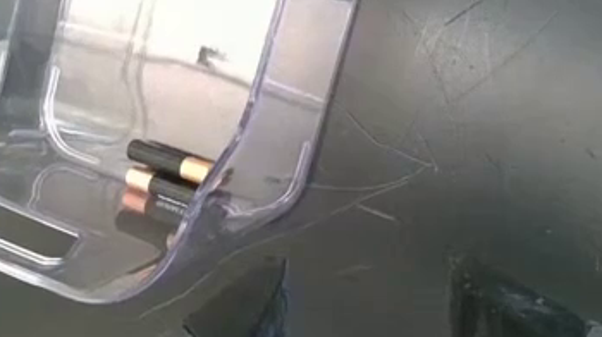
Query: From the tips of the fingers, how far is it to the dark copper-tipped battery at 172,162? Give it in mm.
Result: 160 millimeters
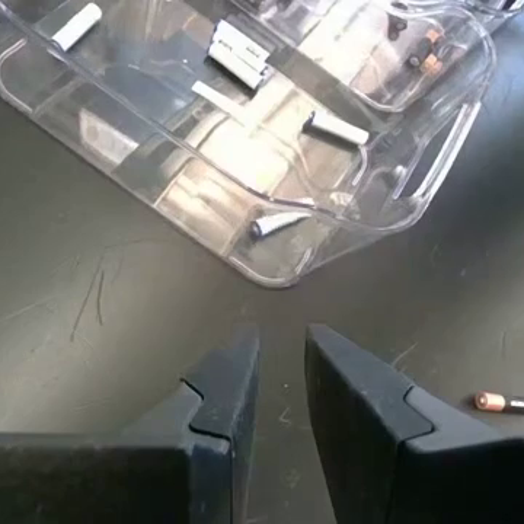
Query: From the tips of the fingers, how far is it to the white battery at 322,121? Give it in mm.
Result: 249 millimeters
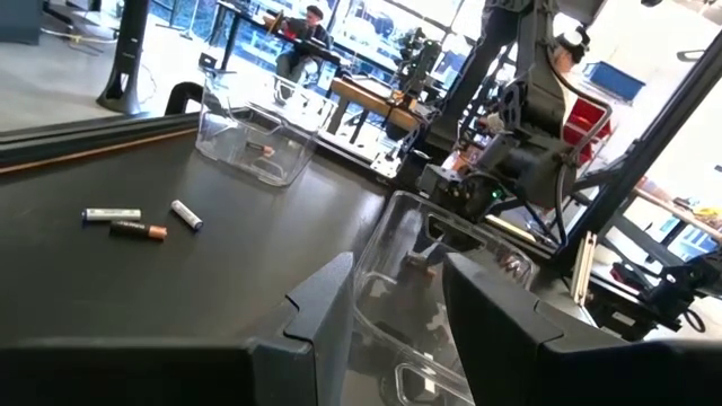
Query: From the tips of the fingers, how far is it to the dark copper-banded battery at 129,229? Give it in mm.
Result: 301 millimeters
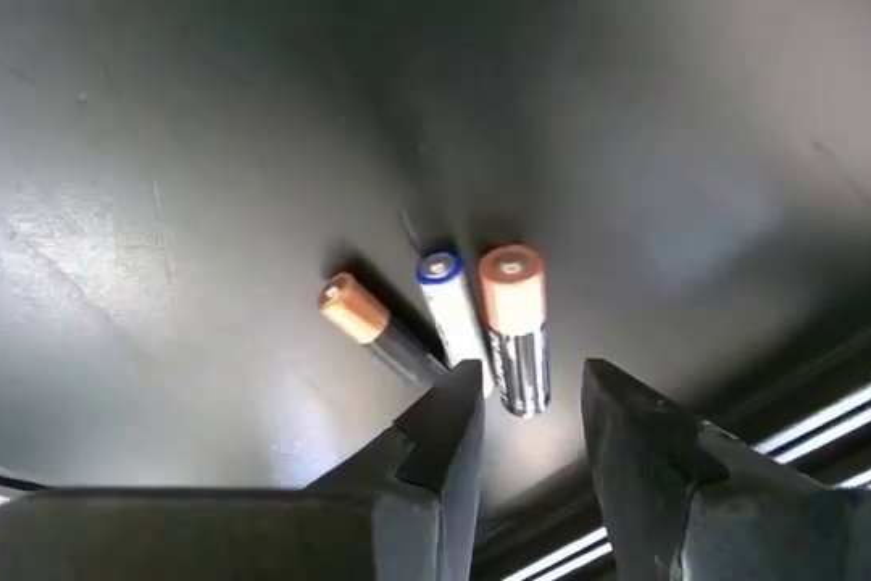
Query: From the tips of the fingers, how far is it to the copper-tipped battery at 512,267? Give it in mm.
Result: 25 millimeters
